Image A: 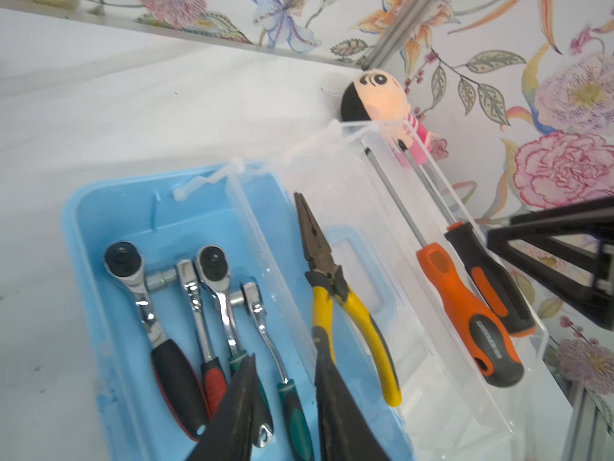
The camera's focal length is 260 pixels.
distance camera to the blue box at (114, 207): 17.3 centimeters
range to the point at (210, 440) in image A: 5.9 centimeters
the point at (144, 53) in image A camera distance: 30.0 centimeters
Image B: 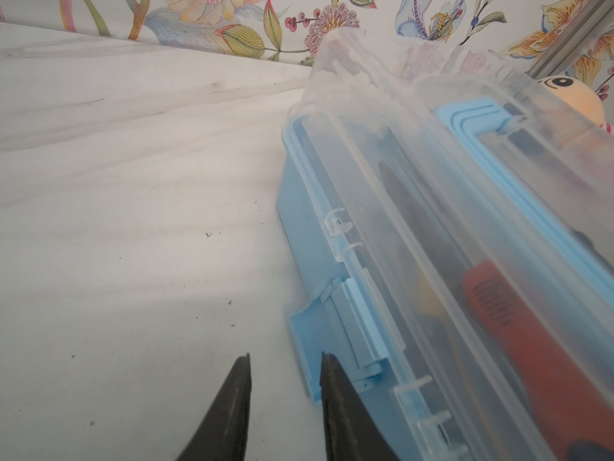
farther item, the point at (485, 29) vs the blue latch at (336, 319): the point at (485, 29)
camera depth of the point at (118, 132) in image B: 21.7 centimeters
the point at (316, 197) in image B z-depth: 13.9 centimeters
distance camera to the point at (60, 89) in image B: 22.6 centimeters
